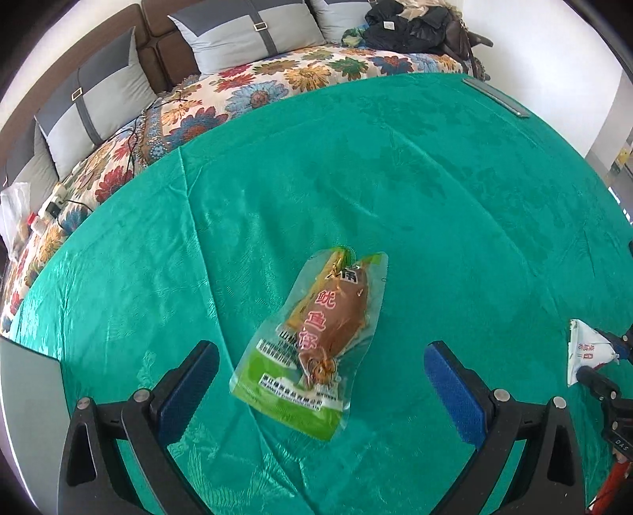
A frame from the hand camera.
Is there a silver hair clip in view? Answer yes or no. no
